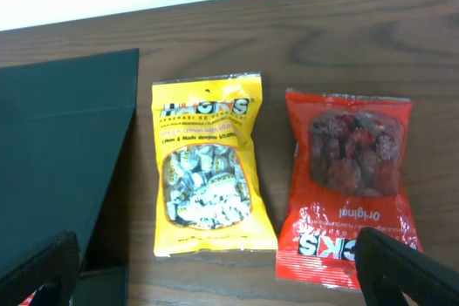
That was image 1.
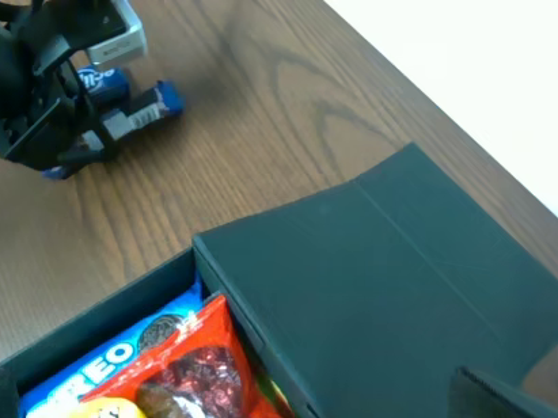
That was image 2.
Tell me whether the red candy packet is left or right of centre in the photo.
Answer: left
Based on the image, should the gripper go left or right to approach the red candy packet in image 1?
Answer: right
